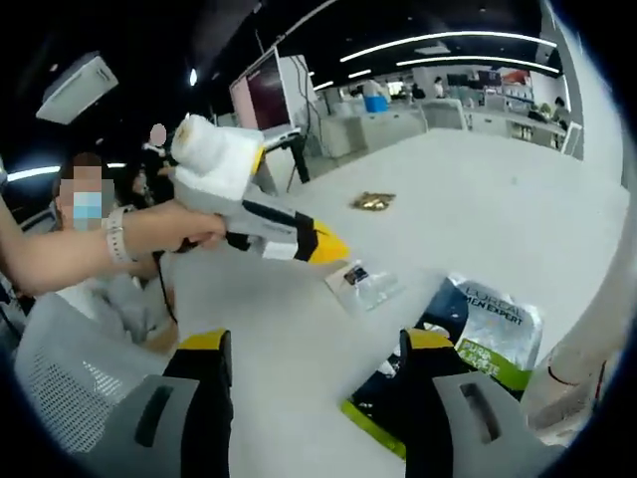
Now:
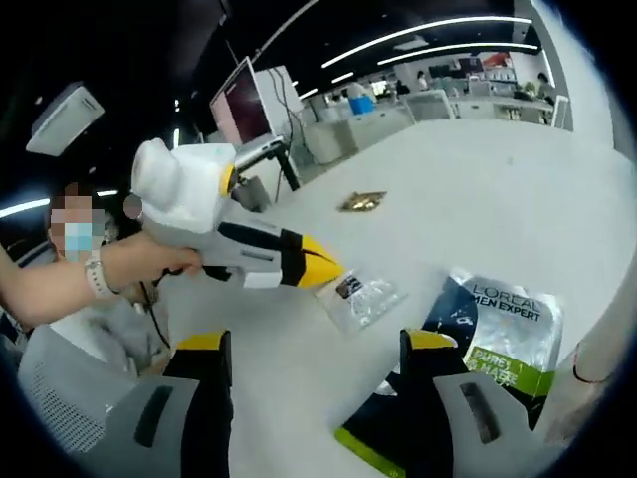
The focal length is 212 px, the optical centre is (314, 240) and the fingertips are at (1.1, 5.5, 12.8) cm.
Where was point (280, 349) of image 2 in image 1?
[290, 324]
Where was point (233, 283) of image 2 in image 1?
[251, 253]
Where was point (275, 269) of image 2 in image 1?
[292, 241]
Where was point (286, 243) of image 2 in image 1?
[300, 222]
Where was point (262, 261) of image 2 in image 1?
[281, 233]
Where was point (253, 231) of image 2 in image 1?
[271, 210]
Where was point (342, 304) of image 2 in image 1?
[349, 290]
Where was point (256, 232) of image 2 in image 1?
[273, 211]
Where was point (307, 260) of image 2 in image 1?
[319, 237]
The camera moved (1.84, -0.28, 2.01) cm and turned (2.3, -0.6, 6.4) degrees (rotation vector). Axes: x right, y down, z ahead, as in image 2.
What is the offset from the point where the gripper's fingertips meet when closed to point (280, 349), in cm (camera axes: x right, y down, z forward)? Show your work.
Same point in image 1: (290, 324)
Lens distortion: too large to triangulate
Depth by eye ≈ 16.4 cm
Right of the camera ≈ -3.0 cm
Down from the camera ≈ 9.4 cm
Offset = (right, down, depth) − fingertips = (-3.0, 9.4, 16.4) − (1.1, 5.5, 12.8) = (-4.1, 3.9, 3.6) cm
Would the fingertips close on that exact spot? no
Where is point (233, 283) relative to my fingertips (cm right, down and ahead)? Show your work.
Same point in image 1: (251, 253)
Lens distortion: too large to triangulate
Depth by eye ≈ 27.8 cm
Right of the camera ≈ -11.4 cm
Down from the camera ≈ 6.1 cm
Offset = (right, down, depth) − fingertips = (-11.4, 6.1, 27.8) − (1.1, 5.5, 12.8) = (-12.5, 0.6, 15.0) cm
Would the fingertips close on that exact spot? no
